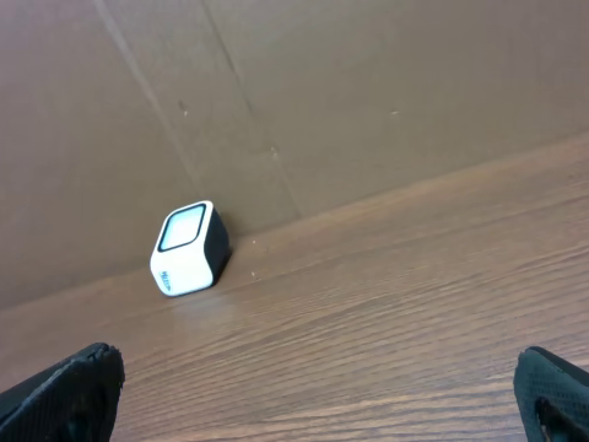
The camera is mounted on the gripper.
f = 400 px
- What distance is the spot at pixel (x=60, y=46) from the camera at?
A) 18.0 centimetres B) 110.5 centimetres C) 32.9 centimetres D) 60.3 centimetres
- D) 60.3 centimetres
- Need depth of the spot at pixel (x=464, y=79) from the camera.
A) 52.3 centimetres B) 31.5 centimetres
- A) 52.3 centimetres
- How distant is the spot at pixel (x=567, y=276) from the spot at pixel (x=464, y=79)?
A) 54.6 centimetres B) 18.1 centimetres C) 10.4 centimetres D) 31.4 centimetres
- D) 31.4 centimetres
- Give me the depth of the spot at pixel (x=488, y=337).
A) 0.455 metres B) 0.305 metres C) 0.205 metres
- B) 0.305 metres
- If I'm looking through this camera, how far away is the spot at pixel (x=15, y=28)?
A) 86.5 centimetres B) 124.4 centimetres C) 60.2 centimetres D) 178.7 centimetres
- C) 60.2 centimetres
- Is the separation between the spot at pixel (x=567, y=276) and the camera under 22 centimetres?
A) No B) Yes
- A) No
